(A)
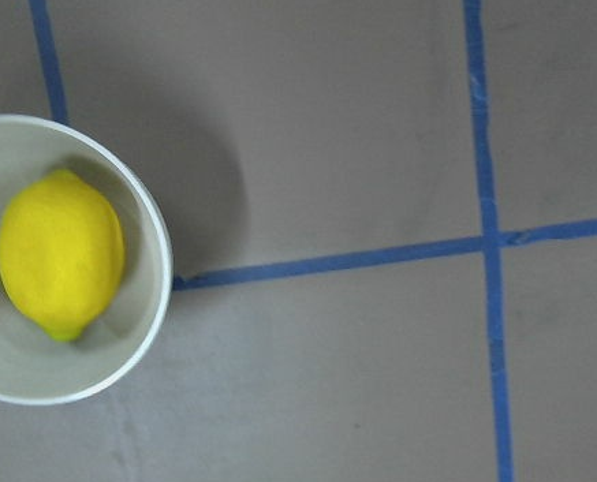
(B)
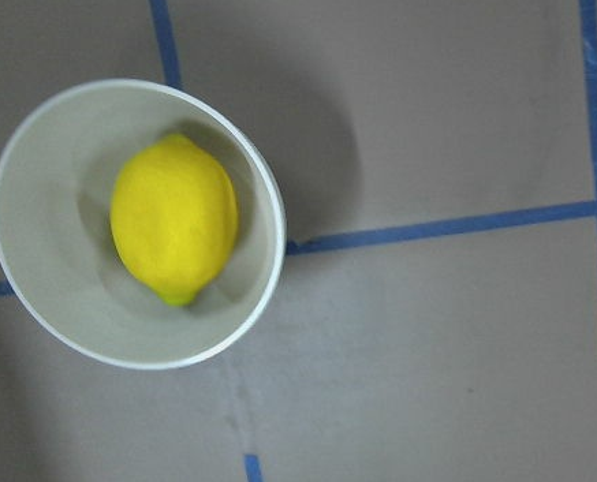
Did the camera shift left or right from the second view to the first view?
Right.

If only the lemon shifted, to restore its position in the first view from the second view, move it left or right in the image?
Left.

